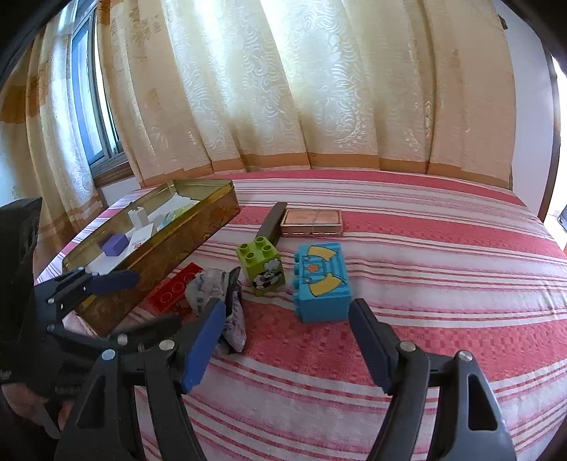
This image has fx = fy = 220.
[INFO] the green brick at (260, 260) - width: 0.031 meters
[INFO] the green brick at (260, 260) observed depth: 0.179 meters
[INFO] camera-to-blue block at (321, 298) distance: 0.147 meters
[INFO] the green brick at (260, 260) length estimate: 0.048 meters
